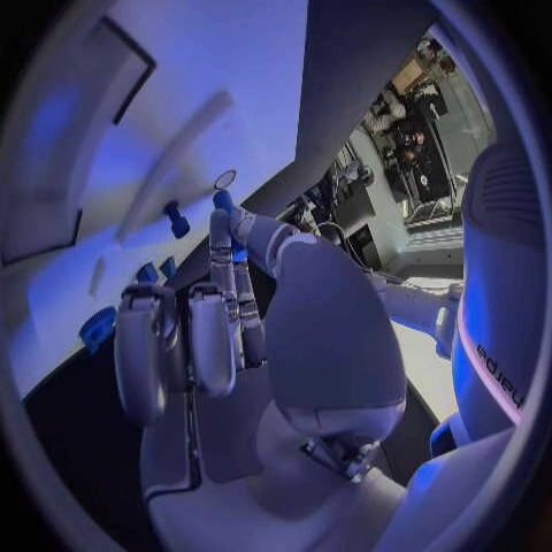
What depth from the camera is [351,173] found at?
1270 mm

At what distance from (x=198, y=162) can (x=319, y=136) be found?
0.599 ft

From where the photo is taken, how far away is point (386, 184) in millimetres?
2269

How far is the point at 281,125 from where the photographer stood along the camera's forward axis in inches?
4.39

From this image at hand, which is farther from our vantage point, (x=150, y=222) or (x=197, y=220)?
(x=197, y=220)

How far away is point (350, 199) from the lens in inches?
51.56

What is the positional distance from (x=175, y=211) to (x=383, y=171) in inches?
133.56

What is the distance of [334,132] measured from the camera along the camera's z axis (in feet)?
0.648

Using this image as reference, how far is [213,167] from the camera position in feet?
0.326

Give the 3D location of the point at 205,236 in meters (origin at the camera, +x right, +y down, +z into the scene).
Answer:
(-0.102, -0.048, 0.224)

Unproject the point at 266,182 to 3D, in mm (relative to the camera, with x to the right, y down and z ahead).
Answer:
(-8, -112, 217)

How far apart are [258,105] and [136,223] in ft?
0.336

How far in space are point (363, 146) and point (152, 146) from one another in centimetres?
328.2

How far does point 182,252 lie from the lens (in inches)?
7.72

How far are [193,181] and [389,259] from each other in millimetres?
3600

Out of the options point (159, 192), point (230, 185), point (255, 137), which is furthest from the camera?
point (230, 185)

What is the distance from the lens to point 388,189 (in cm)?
229.0

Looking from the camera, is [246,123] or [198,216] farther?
[198,216]

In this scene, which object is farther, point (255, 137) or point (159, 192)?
point (255, 137)

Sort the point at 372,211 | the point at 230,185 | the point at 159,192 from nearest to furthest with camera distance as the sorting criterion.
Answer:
the point at 159,192, the point at 230,185, the point at 372,211

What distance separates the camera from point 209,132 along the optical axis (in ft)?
0.232

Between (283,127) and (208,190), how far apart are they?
81 mm

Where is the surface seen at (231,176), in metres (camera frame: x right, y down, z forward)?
(-0.037, -0.074, 0.131)
